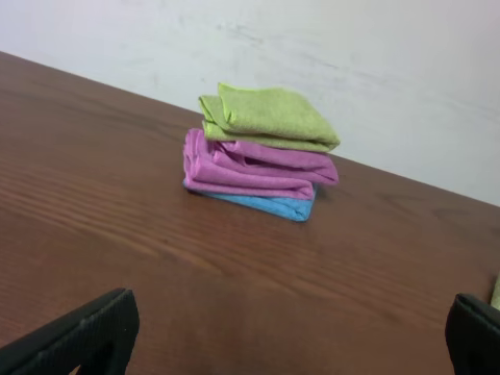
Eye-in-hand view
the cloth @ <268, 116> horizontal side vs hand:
Left
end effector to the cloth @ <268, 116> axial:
12.4 inches
